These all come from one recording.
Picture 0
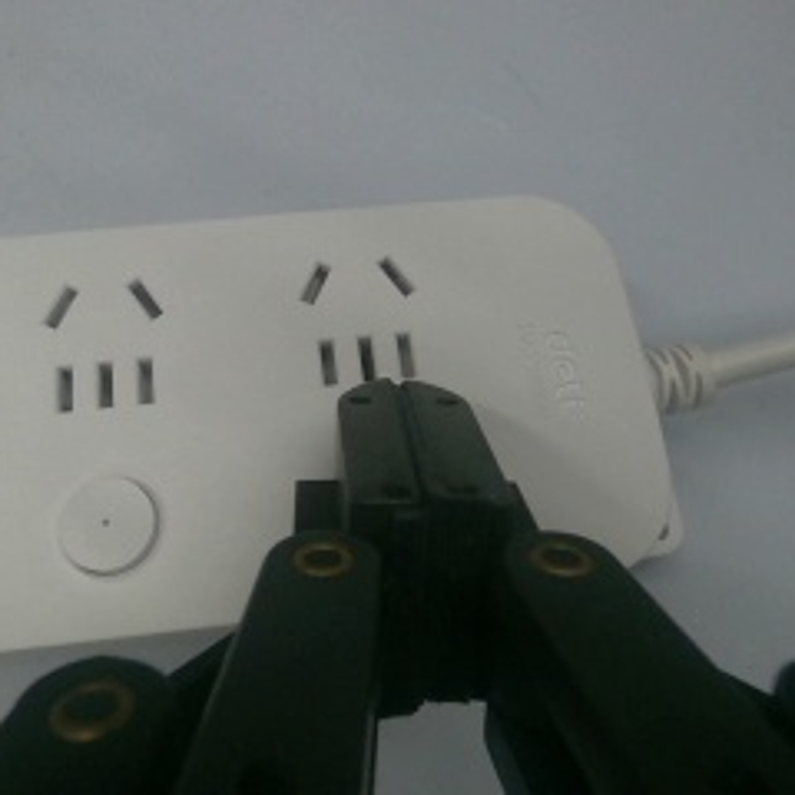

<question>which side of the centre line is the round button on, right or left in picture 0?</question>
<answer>left</answer>
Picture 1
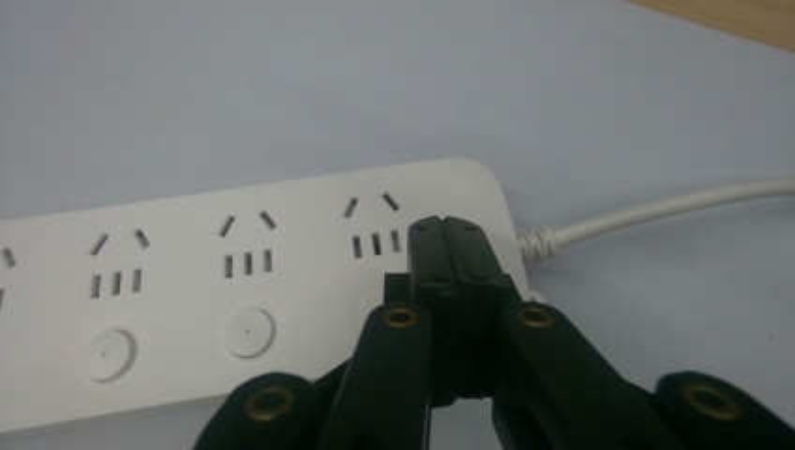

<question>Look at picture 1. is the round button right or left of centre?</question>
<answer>left</answer>
